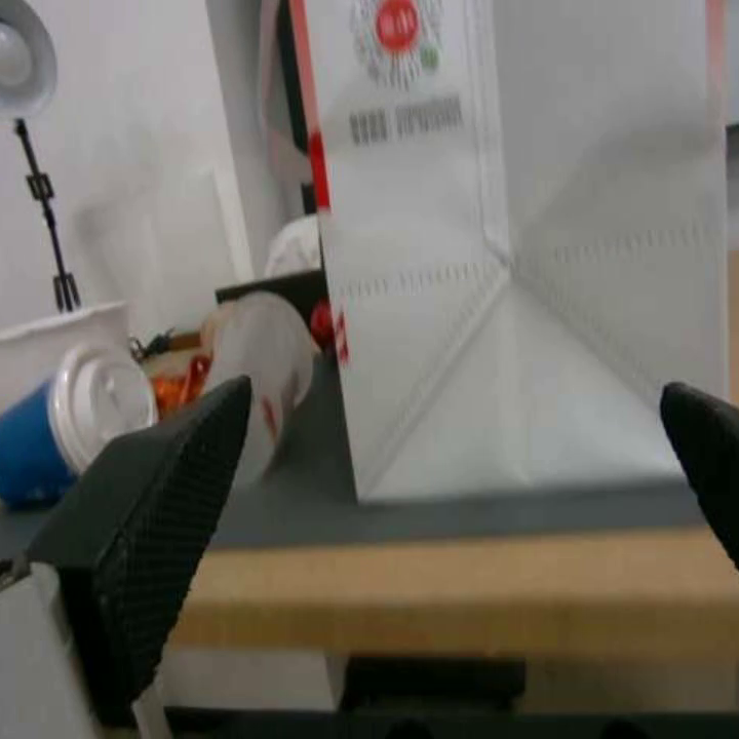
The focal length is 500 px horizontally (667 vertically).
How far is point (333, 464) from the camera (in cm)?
33.3
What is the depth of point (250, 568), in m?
0.243
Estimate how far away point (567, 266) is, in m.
0.239
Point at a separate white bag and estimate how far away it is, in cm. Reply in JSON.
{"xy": [517, 157], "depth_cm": 23.7}
